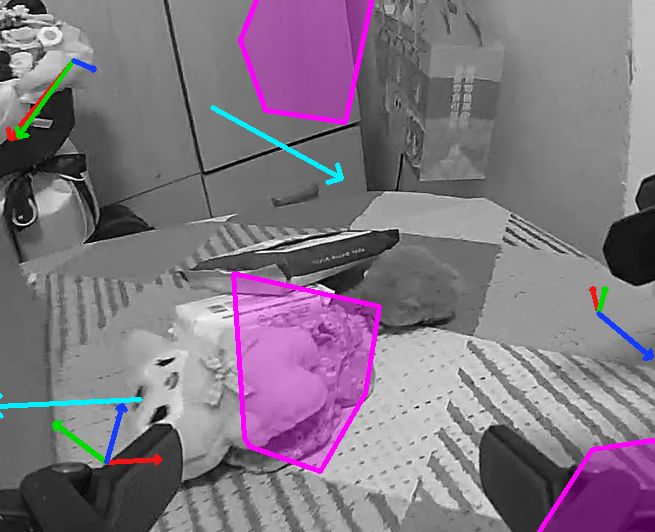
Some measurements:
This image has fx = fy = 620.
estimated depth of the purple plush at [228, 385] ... 26 cm.
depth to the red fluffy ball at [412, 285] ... 35 cm.
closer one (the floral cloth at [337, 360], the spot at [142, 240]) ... The floral cloth at [337, 360].
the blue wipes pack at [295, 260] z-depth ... 34 cm.
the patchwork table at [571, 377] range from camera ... 31 cm.
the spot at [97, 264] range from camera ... 51 cm.
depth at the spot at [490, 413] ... 30 cm.
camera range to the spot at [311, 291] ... 35 cm.
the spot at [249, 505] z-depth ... 26 cm.
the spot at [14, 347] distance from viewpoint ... 28 cm.
